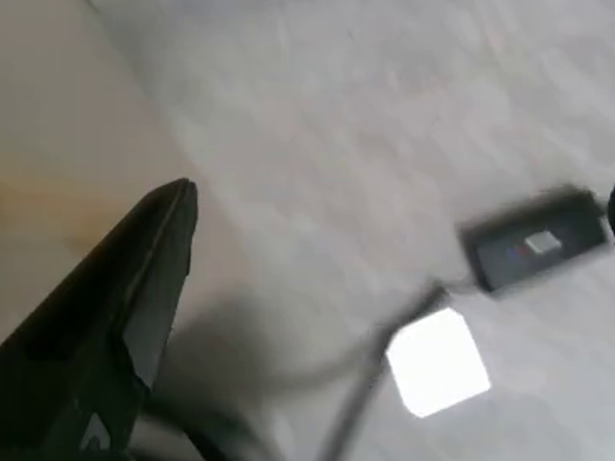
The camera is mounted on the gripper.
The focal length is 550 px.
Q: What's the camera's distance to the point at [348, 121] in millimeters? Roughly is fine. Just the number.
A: 772
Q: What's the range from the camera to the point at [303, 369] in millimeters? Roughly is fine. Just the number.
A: 775
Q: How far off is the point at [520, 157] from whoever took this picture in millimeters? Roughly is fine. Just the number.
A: 748
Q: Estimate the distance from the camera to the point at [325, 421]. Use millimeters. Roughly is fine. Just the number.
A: 784
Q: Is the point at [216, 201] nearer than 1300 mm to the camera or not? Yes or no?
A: yes
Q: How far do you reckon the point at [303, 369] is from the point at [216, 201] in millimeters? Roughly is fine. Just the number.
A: 263
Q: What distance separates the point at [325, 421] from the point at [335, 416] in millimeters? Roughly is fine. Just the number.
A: 16
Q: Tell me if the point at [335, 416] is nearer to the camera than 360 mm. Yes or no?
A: no
